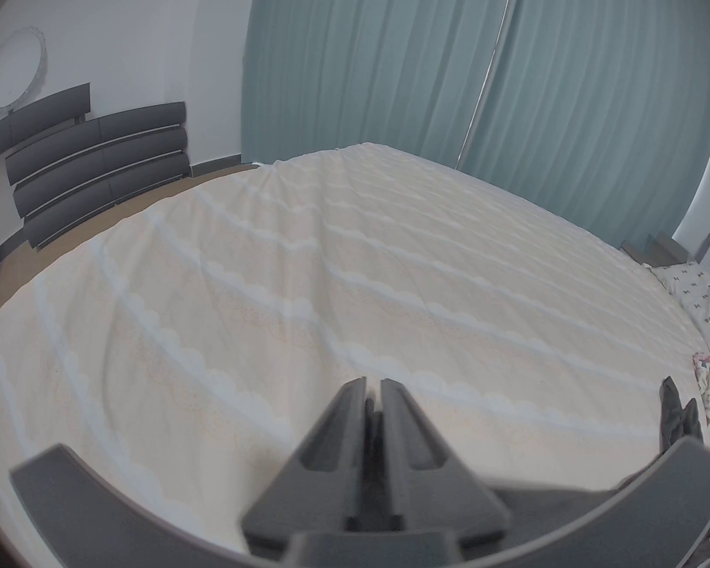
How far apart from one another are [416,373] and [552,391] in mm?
132

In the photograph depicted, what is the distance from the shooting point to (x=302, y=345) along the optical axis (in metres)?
0.155

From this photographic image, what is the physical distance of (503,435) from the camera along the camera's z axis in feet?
0.398

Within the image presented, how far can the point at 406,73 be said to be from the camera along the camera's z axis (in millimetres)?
879

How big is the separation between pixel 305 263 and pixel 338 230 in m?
0.087

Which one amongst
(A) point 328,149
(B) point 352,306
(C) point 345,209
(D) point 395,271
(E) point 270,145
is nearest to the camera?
(B) point 352,306

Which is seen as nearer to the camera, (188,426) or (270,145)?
(188,426)

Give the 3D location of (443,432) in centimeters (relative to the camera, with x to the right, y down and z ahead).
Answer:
(5.5, 9.6, 12.4)

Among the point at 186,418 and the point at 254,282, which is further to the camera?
the point at 254,282

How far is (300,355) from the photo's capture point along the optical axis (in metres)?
0.150

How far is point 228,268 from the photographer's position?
202 millimetres

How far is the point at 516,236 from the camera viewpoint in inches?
15.41

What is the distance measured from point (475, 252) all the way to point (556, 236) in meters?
0.434

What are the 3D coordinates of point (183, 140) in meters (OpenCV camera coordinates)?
(-1.179, -0.936, 1.142)

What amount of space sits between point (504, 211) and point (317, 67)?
4.568 ft

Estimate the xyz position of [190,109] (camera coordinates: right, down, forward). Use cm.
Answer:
(-109.5, -109.5, 102.2)

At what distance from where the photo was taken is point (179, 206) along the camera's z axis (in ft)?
0.773

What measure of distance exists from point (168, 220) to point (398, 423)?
300 mm

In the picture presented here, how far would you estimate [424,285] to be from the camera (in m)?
0.231

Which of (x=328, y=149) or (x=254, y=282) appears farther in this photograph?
(x=328, y=149)

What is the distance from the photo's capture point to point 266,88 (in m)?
1.222

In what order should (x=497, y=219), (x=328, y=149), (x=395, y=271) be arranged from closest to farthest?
(x=395, y=271) < (x=497, y=219) < (x=328, y=149)

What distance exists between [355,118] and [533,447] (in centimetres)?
151.7
